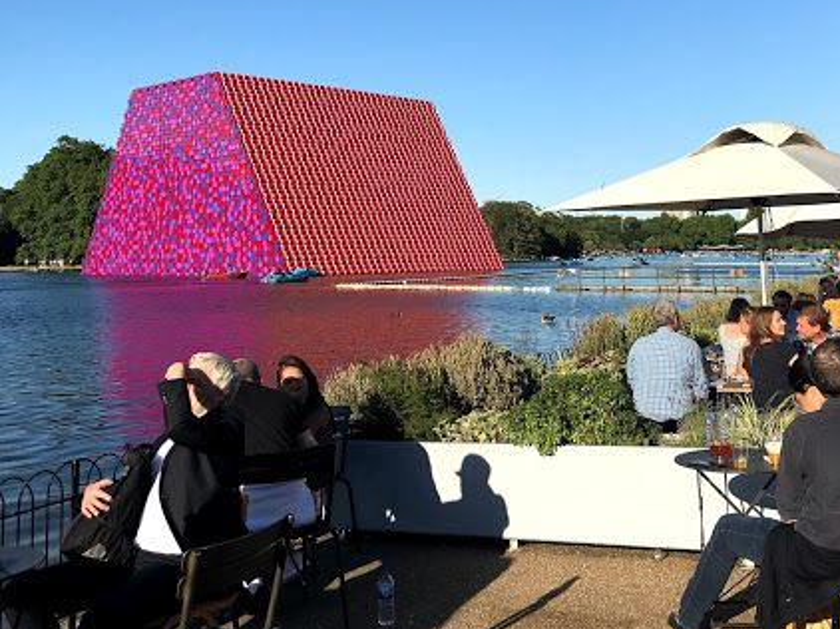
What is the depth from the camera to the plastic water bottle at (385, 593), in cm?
471.1
